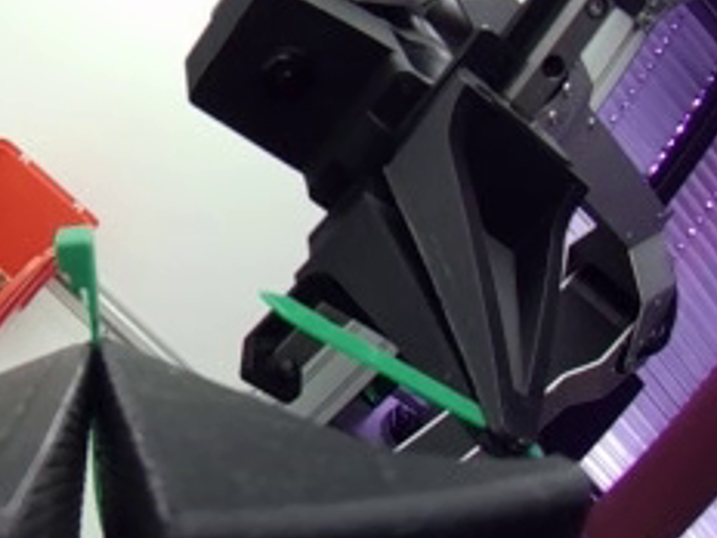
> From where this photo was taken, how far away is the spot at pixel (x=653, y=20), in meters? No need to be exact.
Roughly 0.77 meters.
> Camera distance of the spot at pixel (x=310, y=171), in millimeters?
Roughly 205 millimeters.
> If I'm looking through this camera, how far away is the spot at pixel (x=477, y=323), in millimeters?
Roughly 137 millimeters.
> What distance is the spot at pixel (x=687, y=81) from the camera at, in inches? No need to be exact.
Roughly 105 inches.
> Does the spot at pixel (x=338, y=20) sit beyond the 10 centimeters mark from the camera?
Yes.
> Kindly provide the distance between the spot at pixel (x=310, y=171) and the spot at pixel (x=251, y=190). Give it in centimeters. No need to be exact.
Roughly 63 centimeters.
